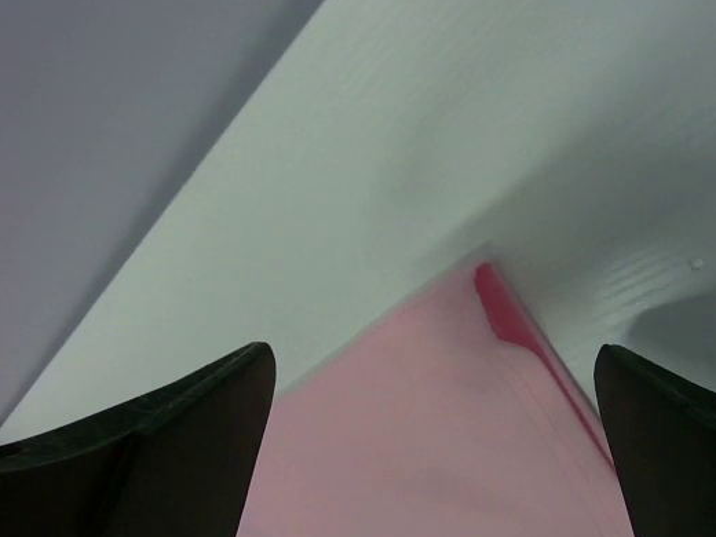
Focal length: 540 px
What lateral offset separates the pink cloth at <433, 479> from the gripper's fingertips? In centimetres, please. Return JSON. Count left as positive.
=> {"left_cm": -0.2}
